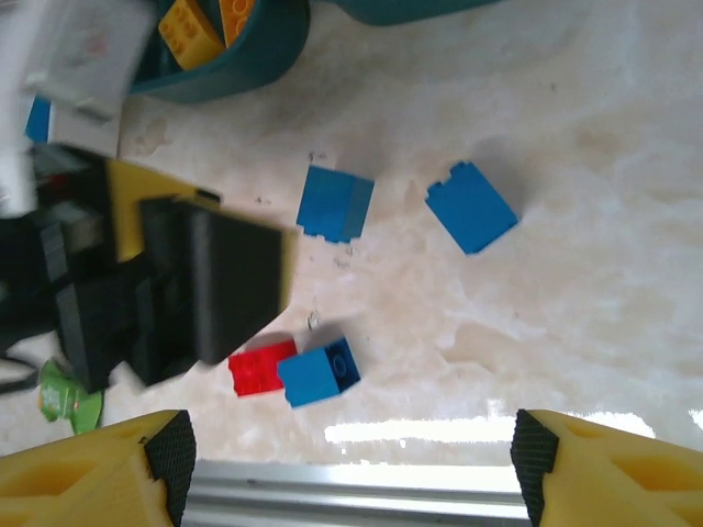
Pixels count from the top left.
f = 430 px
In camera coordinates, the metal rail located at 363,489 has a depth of 30.0 centimeters.
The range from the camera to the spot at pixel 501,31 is 24.2 centimeters.
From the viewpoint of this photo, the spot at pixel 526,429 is 8.7 centimeters away.
